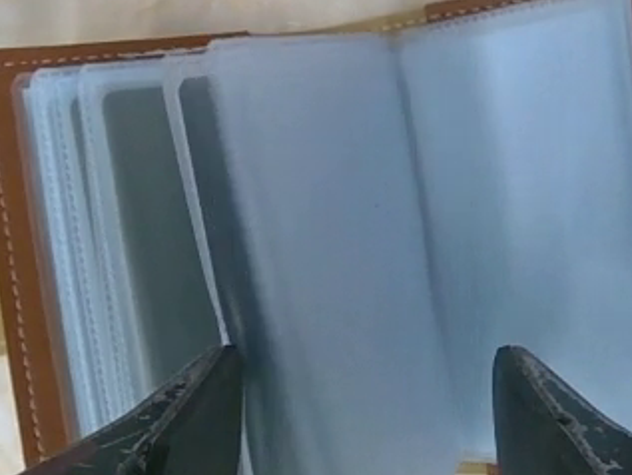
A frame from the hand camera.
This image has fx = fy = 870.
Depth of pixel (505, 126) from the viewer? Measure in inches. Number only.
6.7
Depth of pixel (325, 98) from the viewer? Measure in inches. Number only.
6.4
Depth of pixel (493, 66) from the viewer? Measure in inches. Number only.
6.6
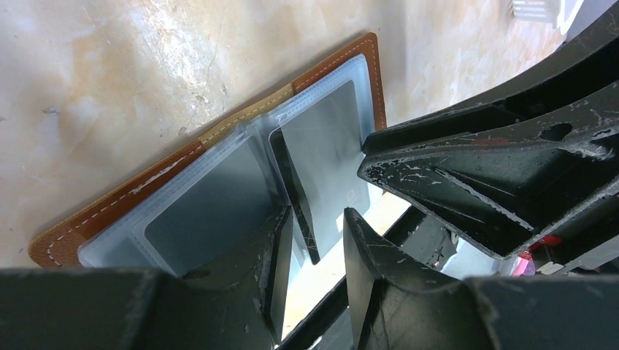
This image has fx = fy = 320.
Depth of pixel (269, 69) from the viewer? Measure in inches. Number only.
4.9
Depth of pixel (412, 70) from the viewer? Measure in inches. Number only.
7.8
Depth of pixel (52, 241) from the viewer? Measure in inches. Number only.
3.6
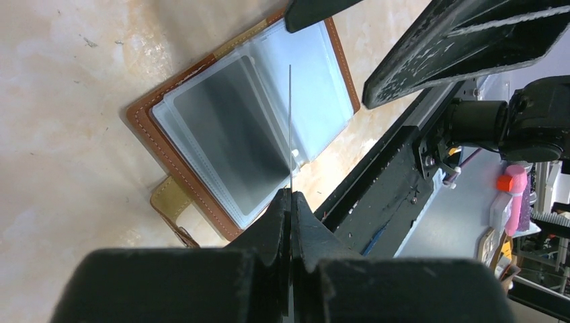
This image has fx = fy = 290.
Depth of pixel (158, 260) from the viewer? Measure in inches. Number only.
1.3
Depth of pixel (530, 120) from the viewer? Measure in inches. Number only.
12.3
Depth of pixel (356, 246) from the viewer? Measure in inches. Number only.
11.8
